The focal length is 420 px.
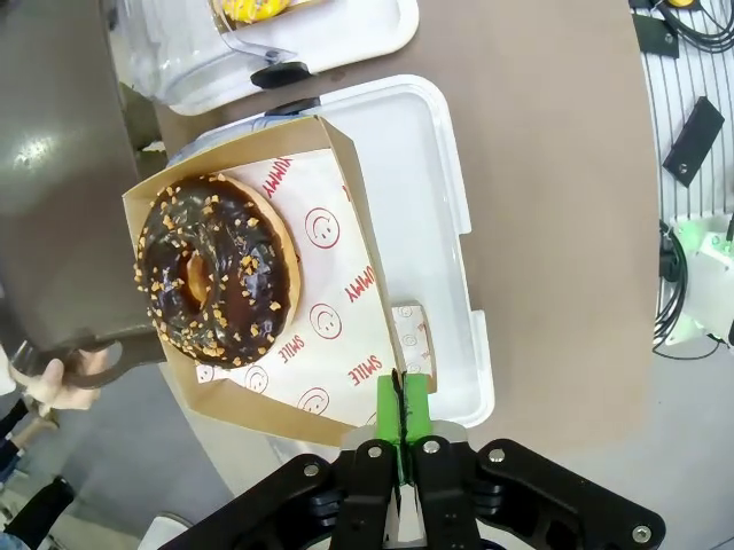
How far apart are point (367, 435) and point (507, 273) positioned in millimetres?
409

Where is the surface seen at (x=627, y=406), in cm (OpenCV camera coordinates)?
(41.2, 19.8, 54.3)

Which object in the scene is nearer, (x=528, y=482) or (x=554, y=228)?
(x=528, y=482)

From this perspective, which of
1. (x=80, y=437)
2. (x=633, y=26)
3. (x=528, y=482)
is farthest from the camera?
(x=80, y=437)

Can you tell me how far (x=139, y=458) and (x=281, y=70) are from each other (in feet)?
8.70

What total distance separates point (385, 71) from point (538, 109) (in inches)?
6.79

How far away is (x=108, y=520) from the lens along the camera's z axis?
107.93 inches

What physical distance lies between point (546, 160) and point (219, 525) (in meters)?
0.46

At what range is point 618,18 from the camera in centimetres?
34.4

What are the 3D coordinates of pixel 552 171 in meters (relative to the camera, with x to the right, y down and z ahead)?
(0.212, -0.124, 0.431)

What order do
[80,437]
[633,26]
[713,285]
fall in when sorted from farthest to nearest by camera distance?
[80,437]
[713,285]
[633,26]

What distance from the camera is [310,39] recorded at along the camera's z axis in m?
0.39

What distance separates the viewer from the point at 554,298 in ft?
1.61

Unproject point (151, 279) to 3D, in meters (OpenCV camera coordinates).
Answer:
(-0.097, -0.001, 0.173)

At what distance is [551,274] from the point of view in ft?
1.57

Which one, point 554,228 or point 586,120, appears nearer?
point 586,120

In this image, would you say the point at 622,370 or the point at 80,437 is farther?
the point at 80,437

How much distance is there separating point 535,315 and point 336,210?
421mm

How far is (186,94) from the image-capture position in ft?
1.39

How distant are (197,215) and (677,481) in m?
2.14

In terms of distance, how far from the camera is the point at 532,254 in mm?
472

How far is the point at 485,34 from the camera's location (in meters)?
0.38

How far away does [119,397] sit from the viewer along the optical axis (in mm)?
1991
